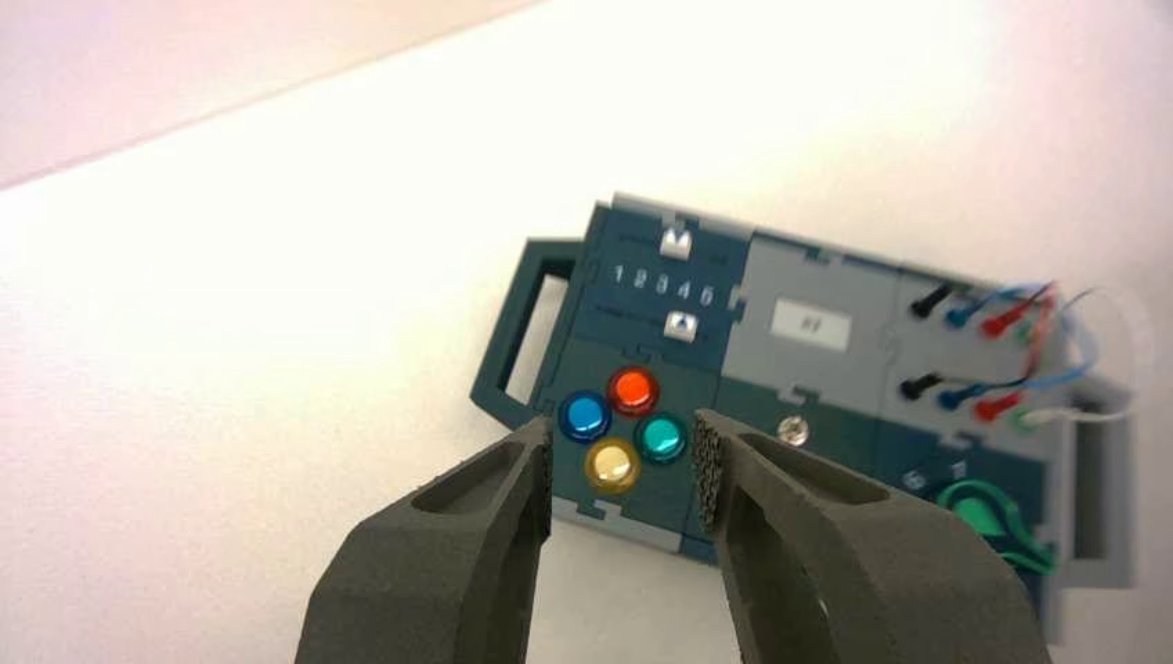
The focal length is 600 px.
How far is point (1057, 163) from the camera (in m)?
0.525
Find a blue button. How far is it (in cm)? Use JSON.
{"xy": [584, 414], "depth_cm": 36.5}
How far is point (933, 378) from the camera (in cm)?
36.6
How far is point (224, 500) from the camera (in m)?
0.445
